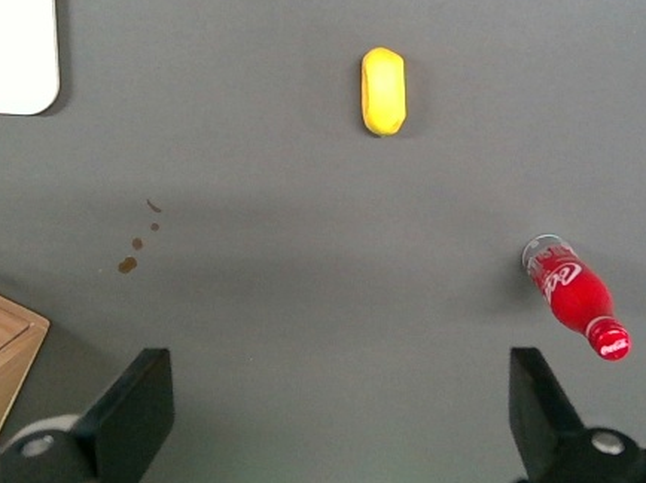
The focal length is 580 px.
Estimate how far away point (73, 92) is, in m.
0.576
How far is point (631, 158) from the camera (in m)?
0.588
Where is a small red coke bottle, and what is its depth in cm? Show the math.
Location: (573, 289)
Endpoints: (557, 317), (599, 279)
Span in the image = √((599 - 557)² + (317 - 279)²) = 57 px
Physical span ≈ 5.0 cm
Depth = focal length · physical span / span in the image = 580 · 5.0 / 57 = 50.9 cm
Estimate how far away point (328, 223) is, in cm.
60.1
